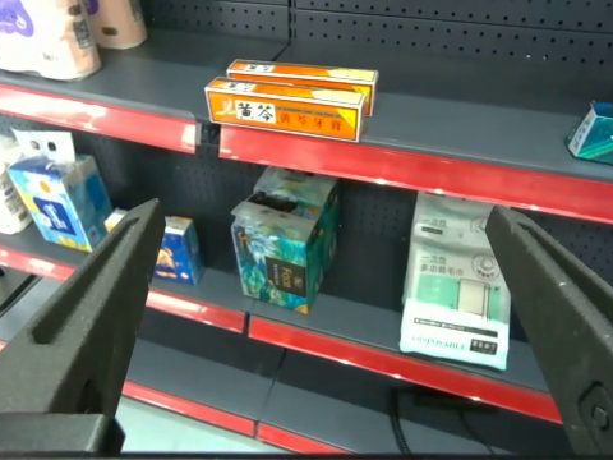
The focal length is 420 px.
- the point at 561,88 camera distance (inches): 22.9
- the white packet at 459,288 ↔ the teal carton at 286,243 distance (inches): 12.2
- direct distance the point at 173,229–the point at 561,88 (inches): 24.8
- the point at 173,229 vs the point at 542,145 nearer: point at 542,145
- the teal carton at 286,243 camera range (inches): 25.8
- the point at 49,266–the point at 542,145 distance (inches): 34.8
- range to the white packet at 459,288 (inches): 28.4
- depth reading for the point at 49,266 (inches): 32.9
